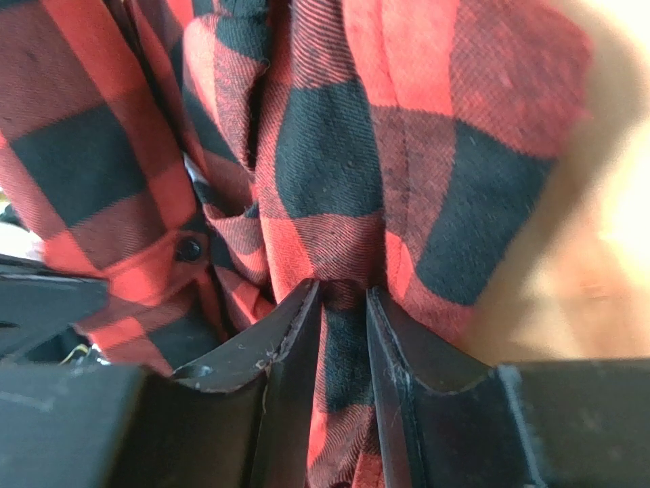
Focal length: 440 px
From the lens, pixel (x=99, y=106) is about 181 millimetres away.
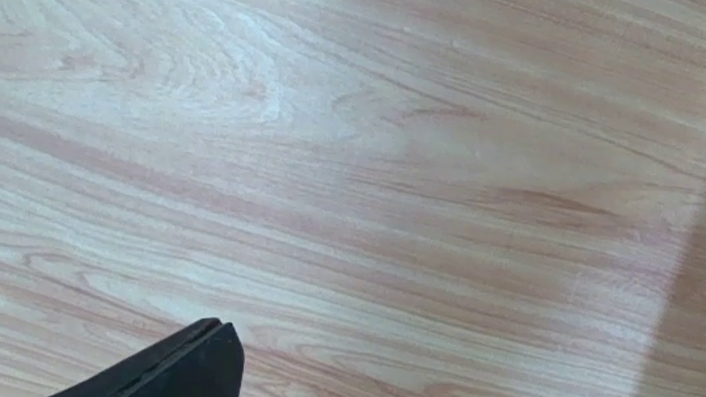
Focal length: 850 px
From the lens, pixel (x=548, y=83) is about 305 millimetres away.
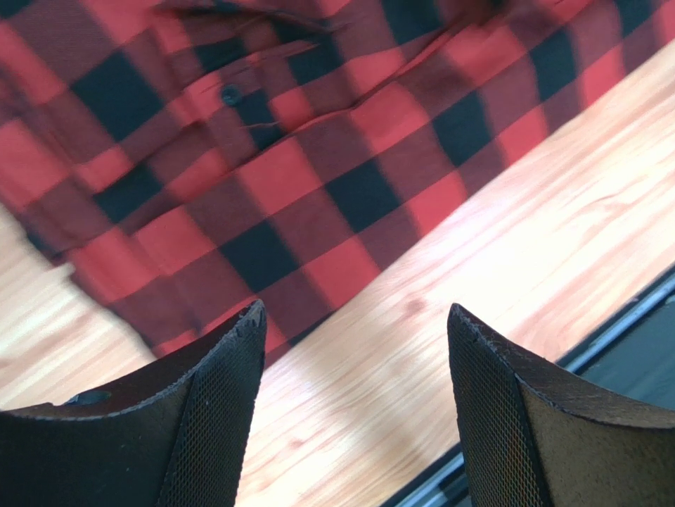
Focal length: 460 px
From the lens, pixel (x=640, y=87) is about 340 millimetres away.
